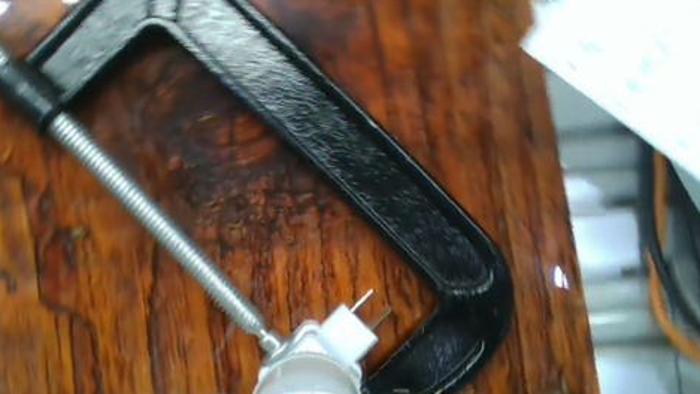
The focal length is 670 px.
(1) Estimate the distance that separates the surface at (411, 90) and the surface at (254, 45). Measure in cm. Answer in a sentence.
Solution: The real-world distance between the surface at (411, 90) and the surface at (254, 45) is approximately 9.2 centimeters.
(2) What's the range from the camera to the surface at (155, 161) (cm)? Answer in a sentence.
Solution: The range from the camera to the surface at (155, 161) is 38.2 centimeters.
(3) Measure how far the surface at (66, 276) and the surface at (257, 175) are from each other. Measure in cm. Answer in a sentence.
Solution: The segment joining the surface at (66, 276) and the surface at (257, 175) has a length of 12.3 centimeters.
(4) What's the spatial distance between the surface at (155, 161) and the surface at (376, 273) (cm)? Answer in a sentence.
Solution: The actual distance between the surface at (155, 161) and the surface at (376, 273) is close to 14.2 centimeters.
